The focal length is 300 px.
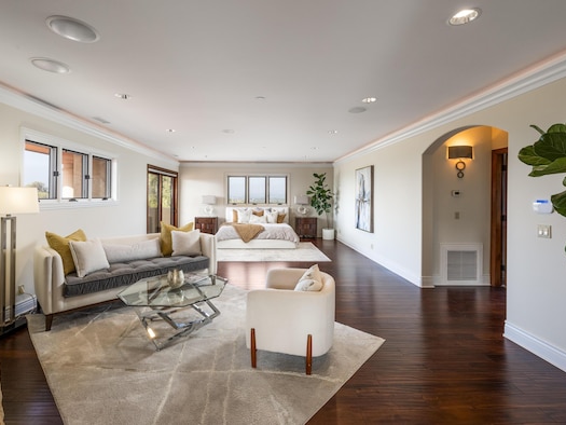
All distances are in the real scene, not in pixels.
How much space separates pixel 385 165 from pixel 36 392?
5.92 m

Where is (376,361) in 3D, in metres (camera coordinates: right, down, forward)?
(0.79, 1.27, 2.57)

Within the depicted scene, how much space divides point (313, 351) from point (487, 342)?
1912 millimetres

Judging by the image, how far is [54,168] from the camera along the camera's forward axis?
4.07 meters

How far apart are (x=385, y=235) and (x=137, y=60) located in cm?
515

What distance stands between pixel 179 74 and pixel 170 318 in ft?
8.12

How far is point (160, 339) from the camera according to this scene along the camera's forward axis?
2787mm

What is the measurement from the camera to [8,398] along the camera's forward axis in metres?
1.93

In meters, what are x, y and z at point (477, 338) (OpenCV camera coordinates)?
(1.94, 1.26, 3.08)

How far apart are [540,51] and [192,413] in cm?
371

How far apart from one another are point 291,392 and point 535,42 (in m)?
3.14

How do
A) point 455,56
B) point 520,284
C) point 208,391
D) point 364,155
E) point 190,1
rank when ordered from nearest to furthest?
point 190,1 < point 208,391 < point 455,56 < point 520,284 < point 364,155

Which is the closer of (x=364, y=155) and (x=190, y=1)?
(x=190, y=1)

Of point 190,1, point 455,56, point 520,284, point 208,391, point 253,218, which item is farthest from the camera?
point 253,218

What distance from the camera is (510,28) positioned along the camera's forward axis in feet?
6.99

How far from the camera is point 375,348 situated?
2781 mm

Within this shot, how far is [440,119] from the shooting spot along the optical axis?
13.5ft

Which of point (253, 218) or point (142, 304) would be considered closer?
point (142, 304)

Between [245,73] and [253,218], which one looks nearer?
[245,73]

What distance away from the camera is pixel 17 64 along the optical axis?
2538mm

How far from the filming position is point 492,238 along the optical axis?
187 inches

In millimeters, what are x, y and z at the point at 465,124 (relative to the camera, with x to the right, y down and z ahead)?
(2220, -1076, 3753)

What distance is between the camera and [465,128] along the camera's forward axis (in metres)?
3.86
